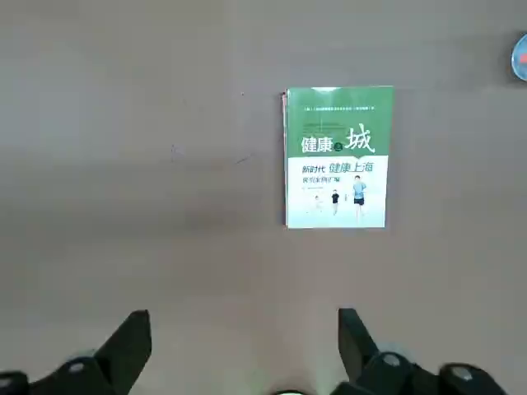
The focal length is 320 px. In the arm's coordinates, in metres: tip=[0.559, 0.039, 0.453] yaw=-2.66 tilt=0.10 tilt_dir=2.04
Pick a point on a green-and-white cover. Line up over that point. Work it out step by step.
Green-and-white cover: at (338, 127)
Where the gripper would land: (260, 176)
Error right in the image ~ 0.130 m
Error up in the image ~ 0.088 m
Image right, in the arm's axes = (cos(yaw), sin(yaw)) = (cos(-2.66), sin(-2.66)) = (-0.886, -0.463)
Image up, in the arm's axes = (-sin(yaw), cos(yaw)) = (0.463, -0.886)
Move = error right * image right + error up * image up = 0.130 * (-0.886, -0.463) + 0.088 * (0.463, -0.886) = (-0.074, -0.138) m
Goal = tip + move = (0.559, 0.039) + (-0.074, -0.138) = (0.485, -0.099) m
Distance to move = sqrt((-0.074)**2 + (-0.138)**2) = 0.157 m
Lined up to begin with (within 0.02 m)? 0.157 >= 0.02, so no
